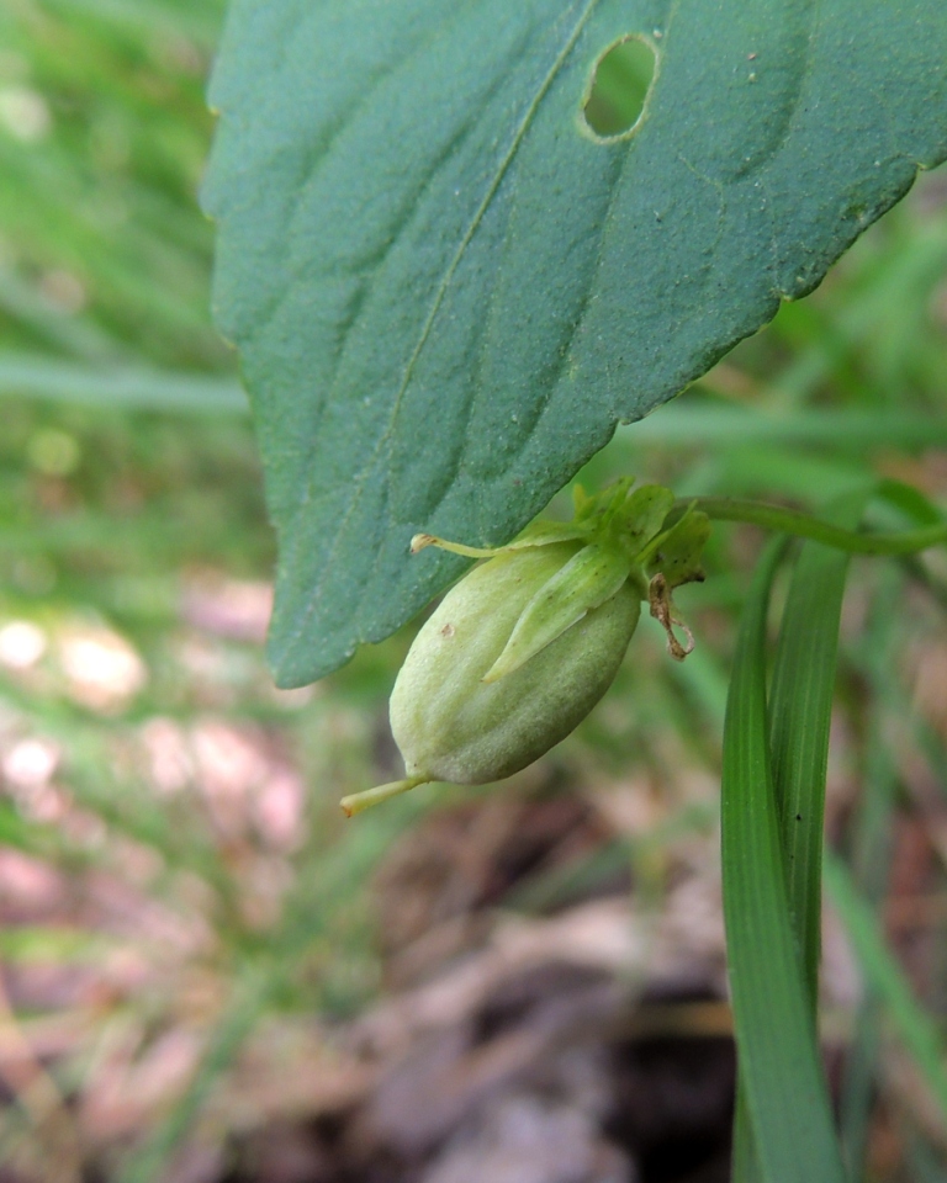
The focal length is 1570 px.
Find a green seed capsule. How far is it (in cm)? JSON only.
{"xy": [537, 637], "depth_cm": 5.4}
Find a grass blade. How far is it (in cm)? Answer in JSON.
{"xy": [807, 725], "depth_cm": 5.7}
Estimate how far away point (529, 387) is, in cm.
5.4
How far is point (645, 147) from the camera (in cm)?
5.4
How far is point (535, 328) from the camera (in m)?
0.054
